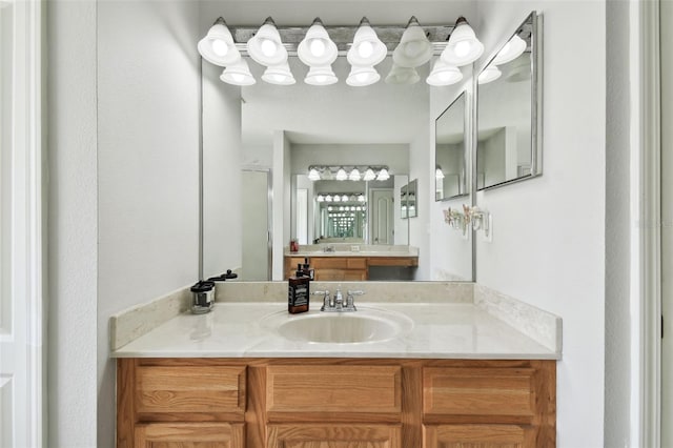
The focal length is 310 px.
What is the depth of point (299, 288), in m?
1.358
